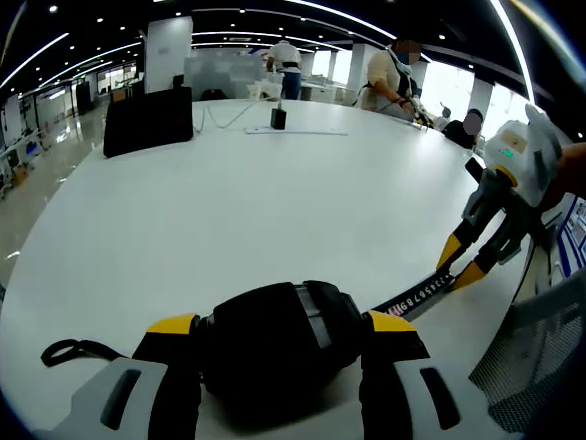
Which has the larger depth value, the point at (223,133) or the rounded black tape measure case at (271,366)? the point at (223,133)
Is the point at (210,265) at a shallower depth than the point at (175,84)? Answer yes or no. yes
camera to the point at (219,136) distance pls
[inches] approximately 18.2 in
